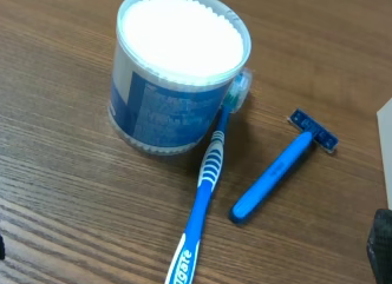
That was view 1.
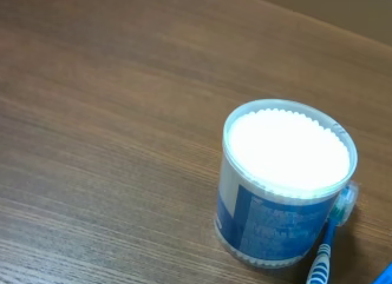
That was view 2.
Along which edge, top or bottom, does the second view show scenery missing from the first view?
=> top
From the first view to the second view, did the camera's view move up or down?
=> up
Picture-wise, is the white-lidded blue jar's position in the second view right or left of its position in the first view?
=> right
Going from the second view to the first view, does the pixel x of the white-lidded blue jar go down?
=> yes
